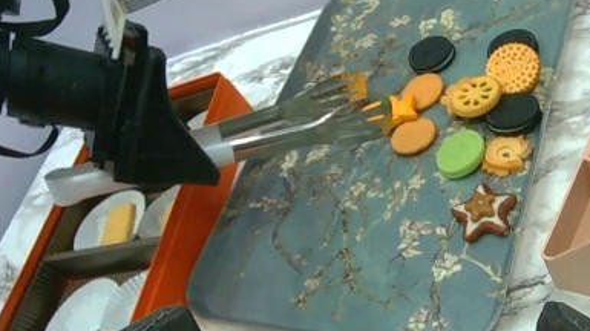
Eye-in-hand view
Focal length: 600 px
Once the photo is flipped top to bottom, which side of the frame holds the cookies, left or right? right
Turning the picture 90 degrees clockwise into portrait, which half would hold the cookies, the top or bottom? bottom
